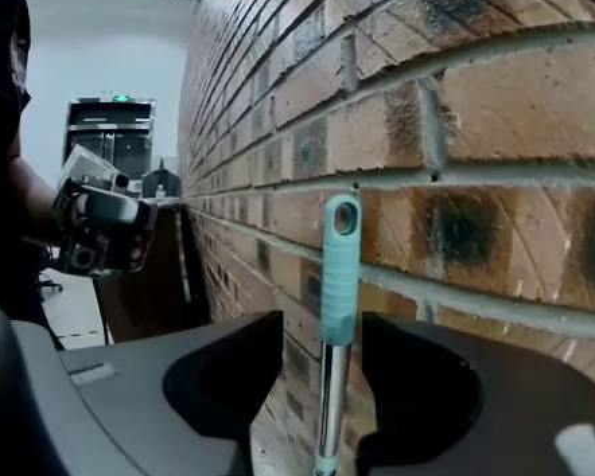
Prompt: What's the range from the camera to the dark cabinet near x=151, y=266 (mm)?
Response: Its depth is about 794 mm.

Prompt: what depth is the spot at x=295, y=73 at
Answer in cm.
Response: 16.4 cm from the camera.

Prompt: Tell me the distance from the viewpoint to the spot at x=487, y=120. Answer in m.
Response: I'd estimate 0.055 m.

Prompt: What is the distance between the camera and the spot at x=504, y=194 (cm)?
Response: Close to 5.8 cm.

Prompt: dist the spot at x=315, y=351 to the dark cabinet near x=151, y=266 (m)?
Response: The distance is about 0.875 m.

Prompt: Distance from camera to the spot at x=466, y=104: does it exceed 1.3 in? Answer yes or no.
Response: yes

